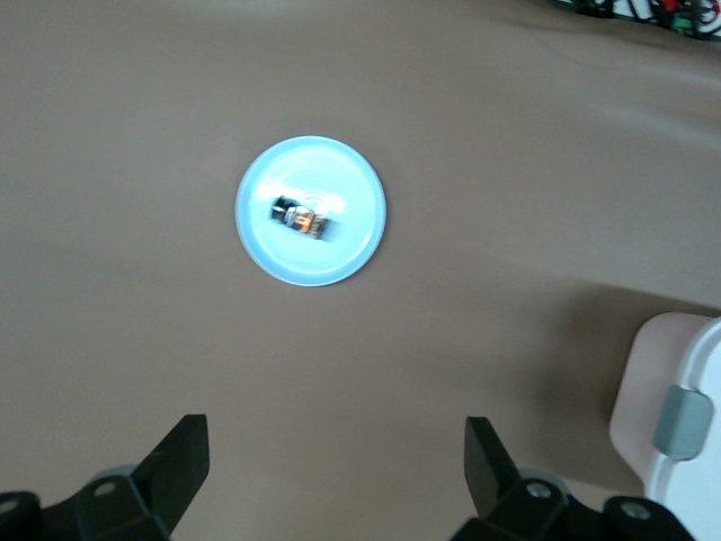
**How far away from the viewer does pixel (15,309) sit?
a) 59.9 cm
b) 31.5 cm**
a

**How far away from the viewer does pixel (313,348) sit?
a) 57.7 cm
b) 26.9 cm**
a

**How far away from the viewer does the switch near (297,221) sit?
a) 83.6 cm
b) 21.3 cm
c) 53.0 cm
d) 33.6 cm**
c

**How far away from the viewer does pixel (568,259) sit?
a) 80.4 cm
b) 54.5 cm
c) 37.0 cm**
b

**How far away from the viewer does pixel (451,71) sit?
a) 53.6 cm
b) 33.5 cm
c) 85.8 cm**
a

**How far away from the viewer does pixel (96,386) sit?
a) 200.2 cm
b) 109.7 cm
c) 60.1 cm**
c

